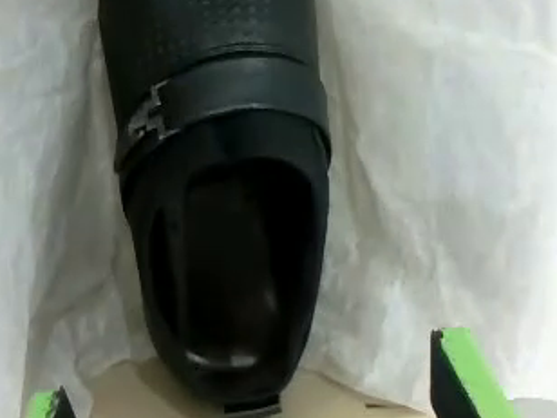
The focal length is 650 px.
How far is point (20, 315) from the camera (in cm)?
22.3
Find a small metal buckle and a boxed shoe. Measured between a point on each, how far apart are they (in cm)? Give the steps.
Small metal buckle: pixel (145, 116), depth ≈ 22.8 cm
Boxed shoe: pixel (214, 82), depth ≈ 22.0 cm
Gap across the image ≈ 2.6 cm
Depth gap = 22.8 - 22.0 = 0.8 cm
Straight-line distance = √(gap across the image² + depth gap²) = √(2.6² + 0.8²) = 2.7 cm
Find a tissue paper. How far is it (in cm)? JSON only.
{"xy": [485, 46], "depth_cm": 22.1}
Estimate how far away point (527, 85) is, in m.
0.211
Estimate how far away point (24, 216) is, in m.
0.224
